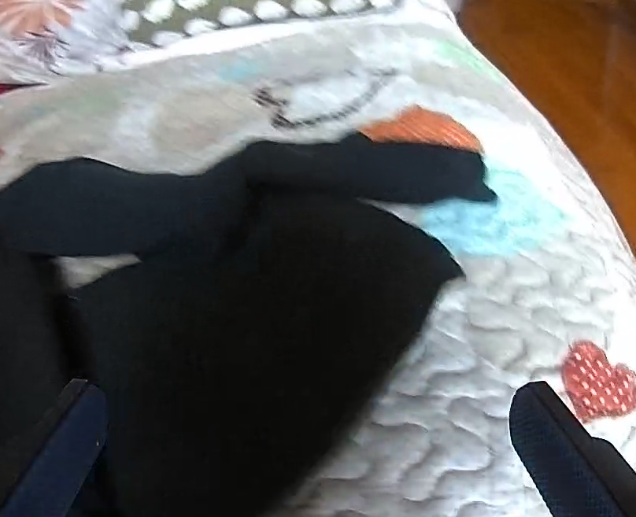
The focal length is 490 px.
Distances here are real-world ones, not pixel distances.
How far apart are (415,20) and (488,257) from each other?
0.467 m

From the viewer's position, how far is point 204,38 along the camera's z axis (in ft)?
1.973

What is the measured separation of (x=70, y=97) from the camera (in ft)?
1.711

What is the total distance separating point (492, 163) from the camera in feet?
0.957

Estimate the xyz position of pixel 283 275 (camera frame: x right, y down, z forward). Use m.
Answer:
(-0.015, 0.008, 0.217)

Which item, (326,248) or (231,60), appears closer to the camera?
(326,248)

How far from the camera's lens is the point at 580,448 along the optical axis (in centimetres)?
7.7

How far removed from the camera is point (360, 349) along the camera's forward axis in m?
0.183

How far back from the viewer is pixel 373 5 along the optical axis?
1.877ft

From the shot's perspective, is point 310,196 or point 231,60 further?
point 231,60

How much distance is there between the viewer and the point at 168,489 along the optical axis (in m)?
0.160

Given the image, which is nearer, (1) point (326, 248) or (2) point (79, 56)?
(1) point (326, 248)

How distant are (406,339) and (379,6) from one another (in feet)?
1.772

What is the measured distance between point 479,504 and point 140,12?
2.247ft

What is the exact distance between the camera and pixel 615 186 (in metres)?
1.115

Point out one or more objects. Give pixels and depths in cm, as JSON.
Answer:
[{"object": "quilted bedspread", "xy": [454, 478], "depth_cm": 16.1}]

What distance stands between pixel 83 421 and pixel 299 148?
0.543 feet

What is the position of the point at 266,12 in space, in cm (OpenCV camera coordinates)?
(-6.7, -32.7, 58.7)
